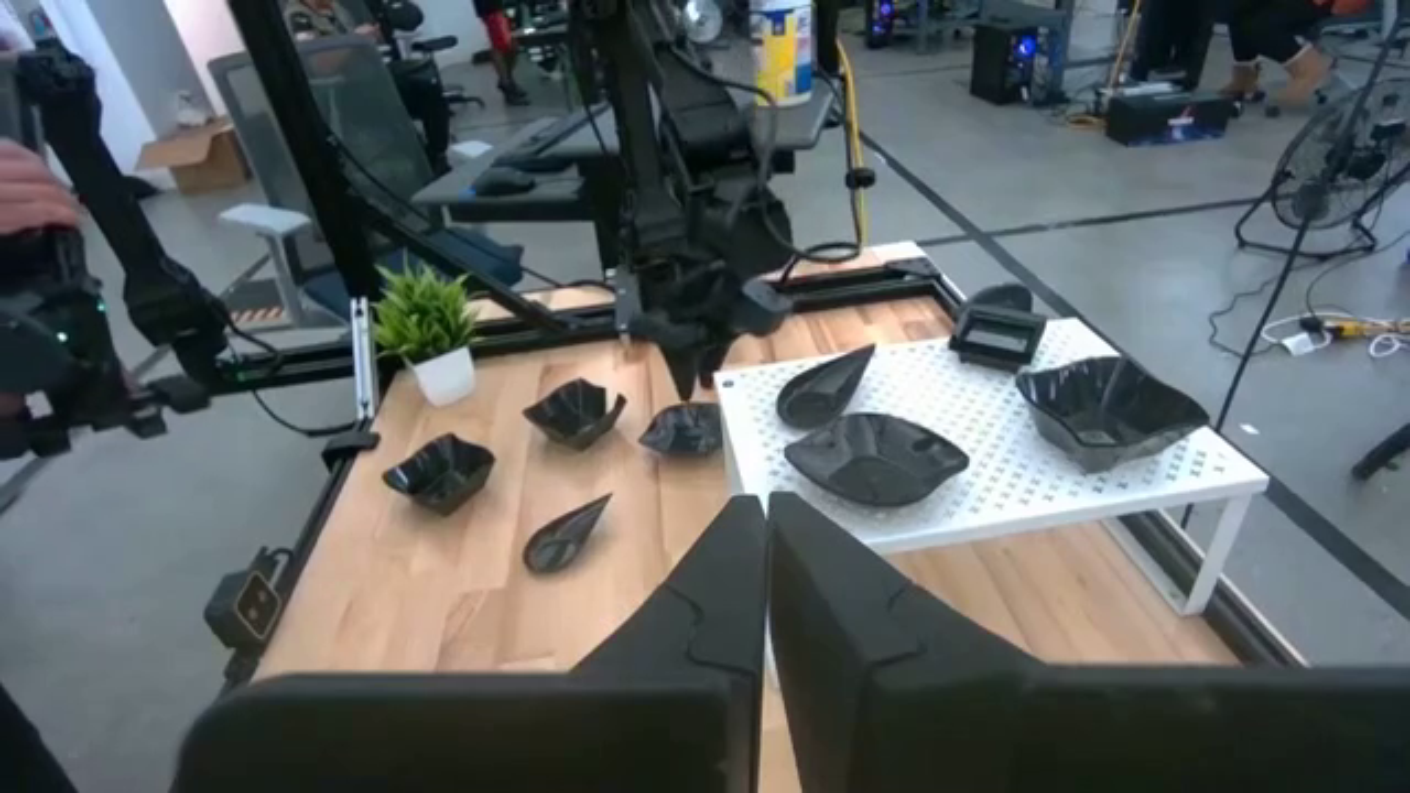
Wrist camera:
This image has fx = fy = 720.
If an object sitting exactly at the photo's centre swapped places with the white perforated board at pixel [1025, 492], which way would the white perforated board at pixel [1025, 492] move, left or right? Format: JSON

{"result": "left"}

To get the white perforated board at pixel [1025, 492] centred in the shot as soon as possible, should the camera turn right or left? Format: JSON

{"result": "right"}

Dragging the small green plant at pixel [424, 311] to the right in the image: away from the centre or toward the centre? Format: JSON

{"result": "toward the centre"}

